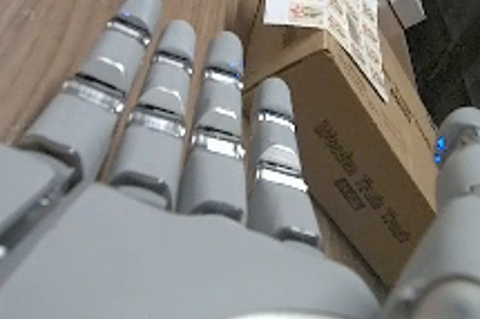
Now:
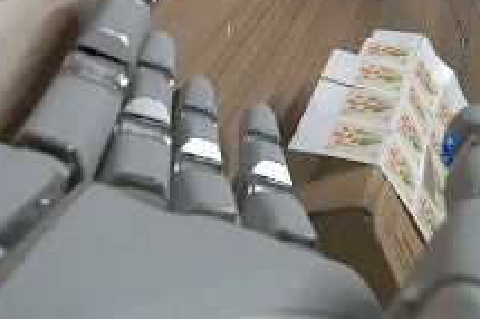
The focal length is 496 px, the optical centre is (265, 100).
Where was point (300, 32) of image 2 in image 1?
out of view
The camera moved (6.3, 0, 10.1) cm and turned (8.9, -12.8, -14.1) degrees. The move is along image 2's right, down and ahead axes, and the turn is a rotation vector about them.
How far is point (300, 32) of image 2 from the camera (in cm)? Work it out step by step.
In image 1: out of view, so can't triangulate
Depth by eye ≈ 30.5 cm
